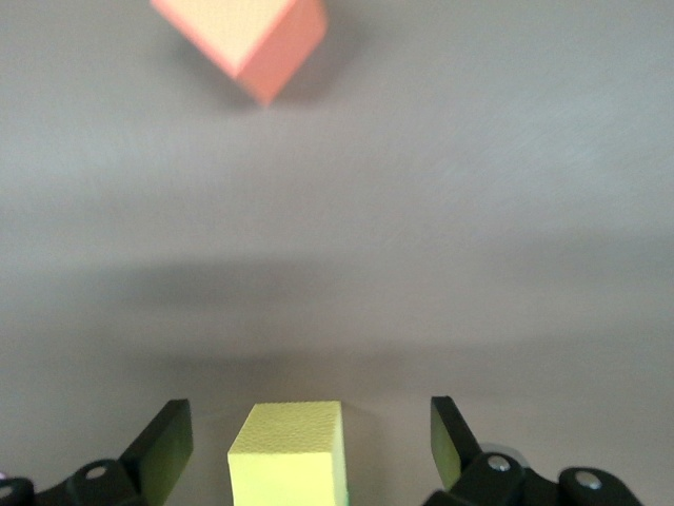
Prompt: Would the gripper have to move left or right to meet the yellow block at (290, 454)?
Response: Left.

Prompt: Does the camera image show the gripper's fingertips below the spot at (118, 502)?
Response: No.

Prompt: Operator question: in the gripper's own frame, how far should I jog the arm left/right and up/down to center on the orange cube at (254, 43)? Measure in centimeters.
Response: 3.0 centimeters to the left, then 15.7 centimeters up.

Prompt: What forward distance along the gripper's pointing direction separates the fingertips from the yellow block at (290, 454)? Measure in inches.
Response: 1.6 inches.

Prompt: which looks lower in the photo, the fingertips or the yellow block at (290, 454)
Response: The yellow block at (290, 454).

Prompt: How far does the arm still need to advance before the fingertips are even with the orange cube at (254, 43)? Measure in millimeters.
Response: 51 millimeters.

